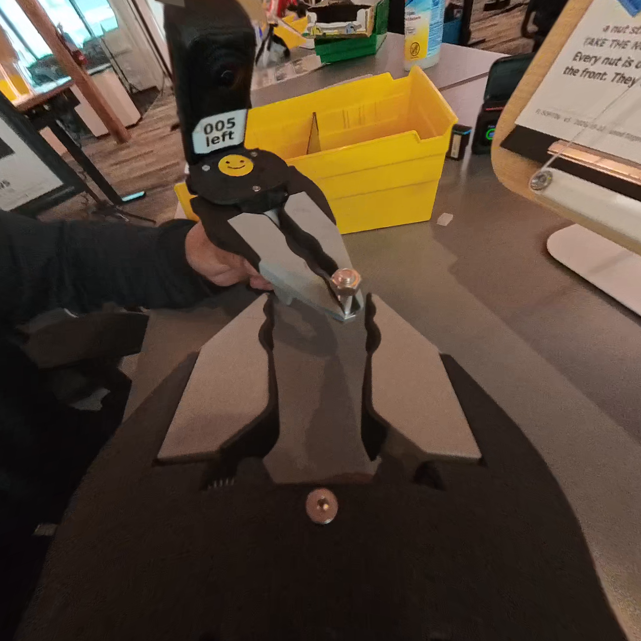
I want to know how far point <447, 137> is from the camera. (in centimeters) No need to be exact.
24 cm

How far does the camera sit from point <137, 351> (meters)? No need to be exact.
0.39 m

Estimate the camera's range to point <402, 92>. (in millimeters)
374 mm

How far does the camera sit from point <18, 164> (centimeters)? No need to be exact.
50 cm

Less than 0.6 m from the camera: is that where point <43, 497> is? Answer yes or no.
Yes

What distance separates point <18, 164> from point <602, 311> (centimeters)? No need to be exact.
88 cm

